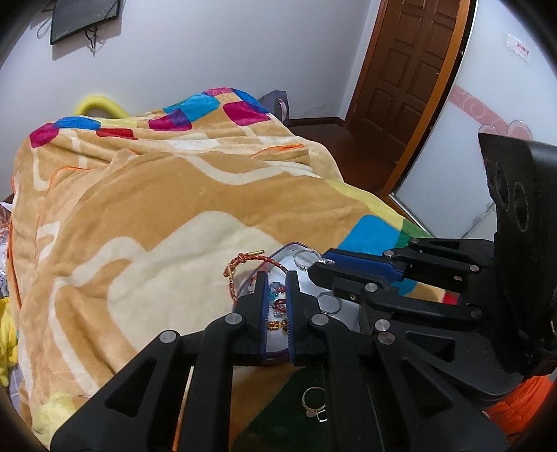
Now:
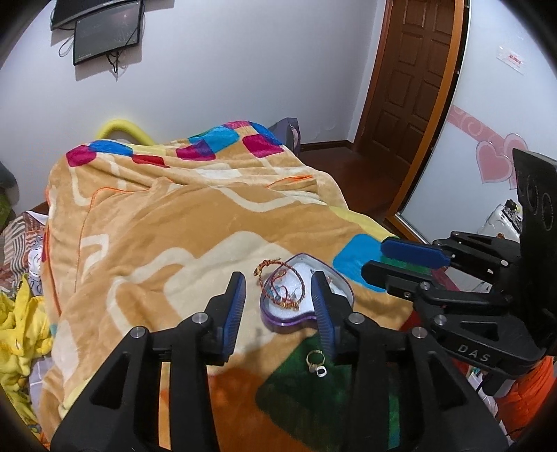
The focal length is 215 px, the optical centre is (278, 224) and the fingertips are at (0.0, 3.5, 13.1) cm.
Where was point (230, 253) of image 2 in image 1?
[194, 242]
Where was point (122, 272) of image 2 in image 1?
[63, 271]
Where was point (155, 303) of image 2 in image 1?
[95, 315]
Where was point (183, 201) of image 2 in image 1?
[139, 174]
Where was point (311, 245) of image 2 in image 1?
[305, 231]
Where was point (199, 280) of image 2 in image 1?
[150, 281]
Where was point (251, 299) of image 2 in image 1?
[221, 311]
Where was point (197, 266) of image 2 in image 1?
[148, 262]
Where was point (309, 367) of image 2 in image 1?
[307, 411]
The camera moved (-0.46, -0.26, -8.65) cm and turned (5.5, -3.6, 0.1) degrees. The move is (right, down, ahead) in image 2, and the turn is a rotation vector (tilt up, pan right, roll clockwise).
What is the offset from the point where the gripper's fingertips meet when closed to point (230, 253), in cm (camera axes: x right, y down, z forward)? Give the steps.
In image 1: (194, 242)
Lens distortion: too large to triangulate
Depth by eye ≈ 28.2 cm
Right of the camera ≈ -6.5 cm
Down from the camera ≈ 3.9 cm
From the fingertips = (right, down, depth) - fingertips = (-6.5, 3.9, 28.2) - (0.0, 3.5, 13.1) = (-6.5, 0.4, 15.1) cm
Would closing now pinch that exact spot? no
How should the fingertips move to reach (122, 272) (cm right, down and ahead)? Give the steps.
In image 1: (63, 271)
Lens distortion: too large to triangulate
Depth by eye ≈ 22.5 cm
Right of the camera ≈ -20.9 cm
Down from the camera ≈ 6.4 cm
From the fingertips = (right, down, depth) - fingertips = (-20.9, 6.4, 22.5) - (0.0, 3.5, 13.1) = (-20.9, 2.9, 9.4) cm
Would closing now pinch that exact spot? no
